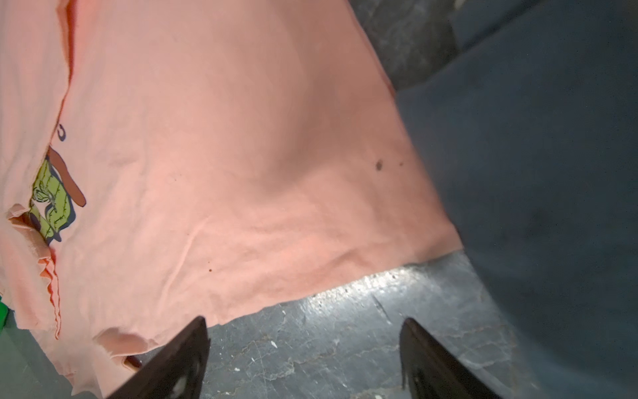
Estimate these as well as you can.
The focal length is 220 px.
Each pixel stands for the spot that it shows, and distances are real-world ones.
As the crow flies, point (86, 369) to point (349, 210) is 50.9 cm.
In this image, the depth of point (101, 22) is roughly 14.9 cm.
From the camera's viewpoint, the farther of point (539, 54) and point (349, 210) is point (349, 210).
The picture puts point (260, 280) at a depth of 15.7 cm.
